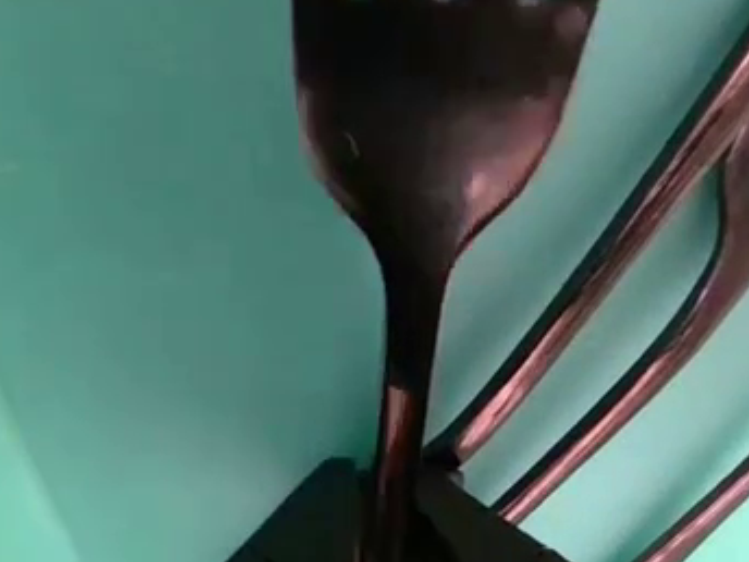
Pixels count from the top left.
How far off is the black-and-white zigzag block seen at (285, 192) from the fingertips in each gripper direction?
No black-and-white zigzag block visible.
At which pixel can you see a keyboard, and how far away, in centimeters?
Can't see any keyboard.
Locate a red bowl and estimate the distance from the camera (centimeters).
Not visible.
